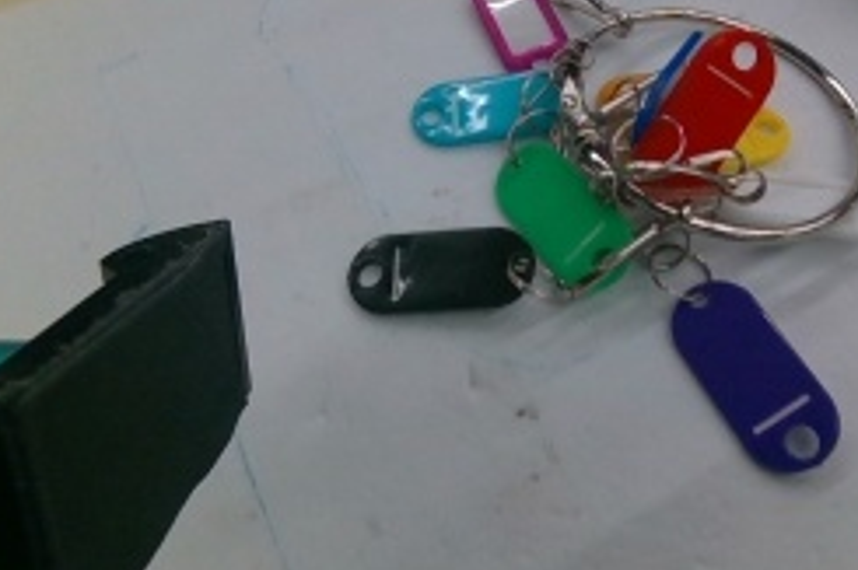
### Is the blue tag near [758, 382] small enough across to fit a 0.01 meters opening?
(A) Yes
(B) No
(B) No

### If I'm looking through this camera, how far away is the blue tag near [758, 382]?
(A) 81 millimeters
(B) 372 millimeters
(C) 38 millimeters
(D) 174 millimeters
(D) 174 millimeters

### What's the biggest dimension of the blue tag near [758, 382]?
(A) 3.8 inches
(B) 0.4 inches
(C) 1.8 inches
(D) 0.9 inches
(C) 1.8 inches

